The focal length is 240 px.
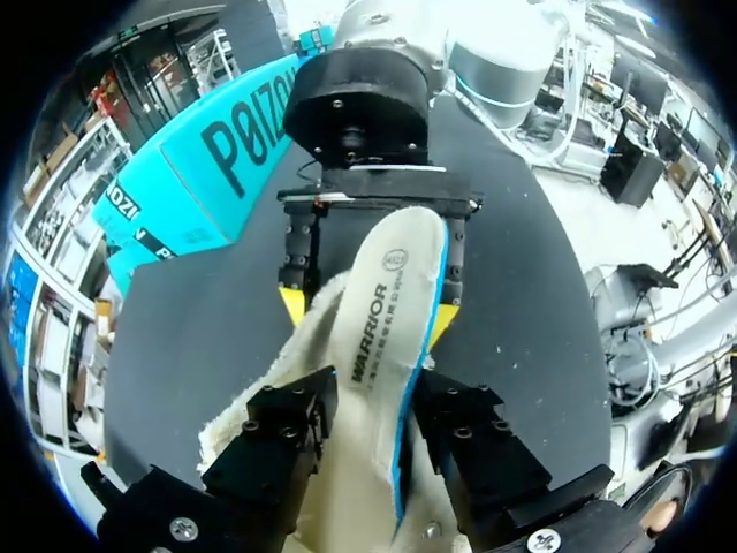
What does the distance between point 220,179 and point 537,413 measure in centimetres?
37.3

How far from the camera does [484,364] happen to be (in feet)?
0.511

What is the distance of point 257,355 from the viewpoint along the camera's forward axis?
177mm

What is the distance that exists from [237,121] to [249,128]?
0.087 ft

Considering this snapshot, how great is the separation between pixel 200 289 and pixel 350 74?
9.81 inches

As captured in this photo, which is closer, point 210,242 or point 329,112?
point 329,112

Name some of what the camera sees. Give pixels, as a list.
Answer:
- insole (386, 289)

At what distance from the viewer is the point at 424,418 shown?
0.085 meters

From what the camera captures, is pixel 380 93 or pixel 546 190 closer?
pixel 380 93

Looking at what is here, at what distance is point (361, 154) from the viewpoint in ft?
0.411

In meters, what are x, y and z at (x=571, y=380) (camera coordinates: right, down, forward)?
(0.157, 0.078, 0.135)

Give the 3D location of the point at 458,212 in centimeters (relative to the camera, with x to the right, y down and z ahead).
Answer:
(5.1, -4.3, 13.7)

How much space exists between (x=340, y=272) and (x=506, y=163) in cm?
26.8

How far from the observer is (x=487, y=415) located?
0.068 m

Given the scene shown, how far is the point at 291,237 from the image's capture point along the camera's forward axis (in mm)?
160

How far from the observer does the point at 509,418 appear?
133mm

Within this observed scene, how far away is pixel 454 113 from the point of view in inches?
14.17

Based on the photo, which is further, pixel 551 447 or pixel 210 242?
pixel 210 242
